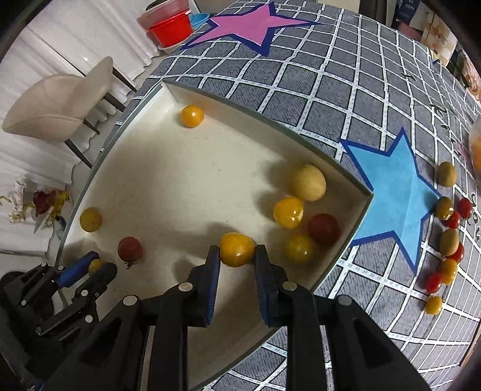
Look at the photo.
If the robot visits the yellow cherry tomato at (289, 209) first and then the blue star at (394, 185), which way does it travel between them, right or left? right
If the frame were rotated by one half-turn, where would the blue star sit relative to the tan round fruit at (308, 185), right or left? left
